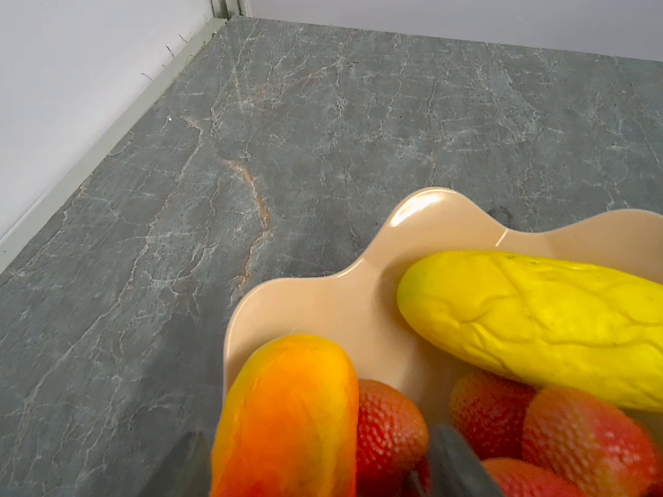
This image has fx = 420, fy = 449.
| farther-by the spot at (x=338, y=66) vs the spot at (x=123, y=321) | 14.5 centimetres |
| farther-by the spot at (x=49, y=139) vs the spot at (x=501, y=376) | 15.0 centimetres |
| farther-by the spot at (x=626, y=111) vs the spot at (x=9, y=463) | 13.4 centimetres |
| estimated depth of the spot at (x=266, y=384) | 13.4 centimetres |
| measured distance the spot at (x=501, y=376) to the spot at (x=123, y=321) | 20.0 centimetres |
